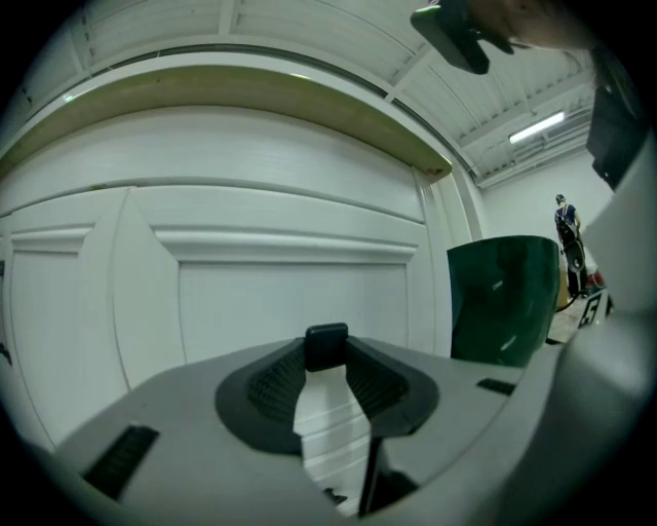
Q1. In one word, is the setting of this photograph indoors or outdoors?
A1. Indoors

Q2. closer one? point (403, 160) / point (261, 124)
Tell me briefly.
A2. Point (261, 124) is closest.

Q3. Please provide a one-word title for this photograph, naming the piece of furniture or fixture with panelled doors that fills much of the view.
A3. Cabinet

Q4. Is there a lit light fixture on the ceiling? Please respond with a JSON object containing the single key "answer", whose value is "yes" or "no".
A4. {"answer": "yes"}

